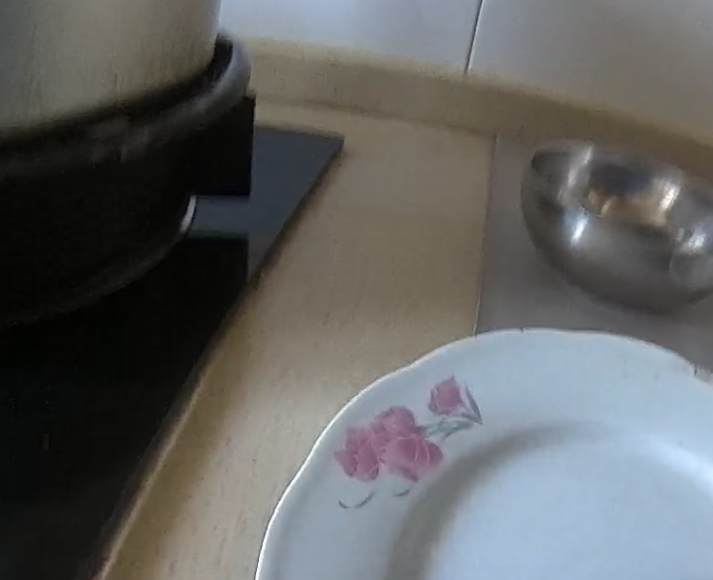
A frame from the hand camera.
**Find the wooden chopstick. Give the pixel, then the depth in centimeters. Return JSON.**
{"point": null, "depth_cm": null}

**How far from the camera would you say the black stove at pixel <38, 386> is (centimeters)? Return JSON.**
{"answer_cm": 24.1}

